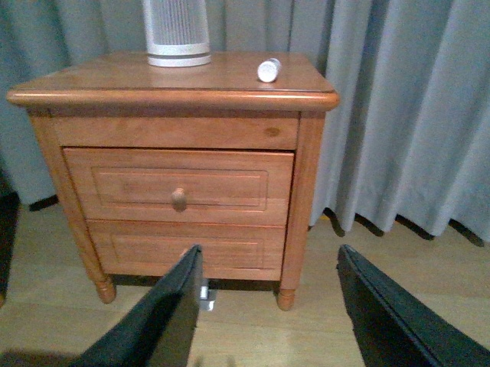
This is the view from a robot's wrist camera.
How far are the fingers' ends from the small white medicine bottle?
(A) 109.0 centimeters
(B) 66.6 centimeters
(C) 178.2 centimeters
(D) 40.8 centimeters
D
